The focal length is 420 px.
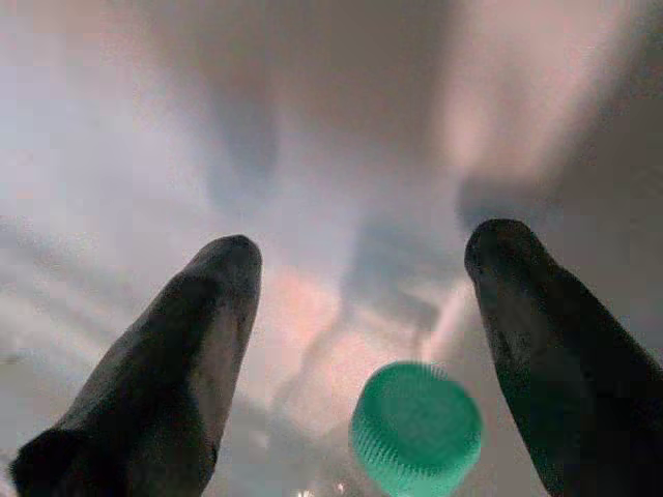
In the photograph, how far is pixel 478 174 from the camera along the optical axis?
0.094 m

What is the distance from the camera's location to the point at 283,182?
117 mm

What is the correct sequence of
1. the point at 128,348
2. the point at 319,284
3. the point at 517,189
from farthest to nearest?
the point at 319,284 > the point at 517,189 > the point at 128,348

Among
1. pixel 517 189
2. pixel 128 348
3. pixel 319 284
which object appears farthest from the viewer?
pixel 319 284

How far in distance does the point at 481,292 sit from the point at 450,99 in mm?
41

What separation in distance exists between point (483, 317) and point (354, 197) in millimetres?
44

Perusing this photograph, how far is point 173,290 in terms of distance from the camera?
0.071 meters

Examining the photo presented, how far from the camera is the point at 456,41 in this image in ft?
0.263

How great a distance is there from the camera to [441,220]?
10.6cm

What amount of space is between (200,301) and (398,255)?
66 mm

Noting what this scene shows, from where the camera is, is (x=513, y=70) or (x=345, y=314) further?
(x=345, y=314)

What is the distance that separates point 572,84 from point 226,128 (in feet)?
0.264

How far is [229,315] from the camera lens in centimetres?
7.5

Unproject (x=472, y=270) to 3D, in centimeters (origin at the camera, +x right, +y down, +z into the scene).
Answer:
(3.4, 0.7, 10.2)

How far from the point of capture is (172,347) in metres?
0.060

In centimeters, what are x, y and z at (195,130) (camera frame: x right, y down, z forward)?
(-3.8, -3.1, 11.7)

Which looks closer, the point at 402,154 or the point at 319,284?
the point at 402,154

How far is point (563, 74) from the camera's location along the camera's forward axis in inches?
3.05

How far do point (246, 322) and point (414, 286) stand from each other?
0.057 m

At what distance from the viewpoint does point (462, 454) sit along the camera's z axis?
0.093 metres

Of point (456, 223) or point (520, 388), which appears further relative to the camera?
point (456, 223)

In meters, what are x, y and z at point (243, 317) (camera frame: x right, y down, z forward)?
(-0.018, 0.016, 0.088)
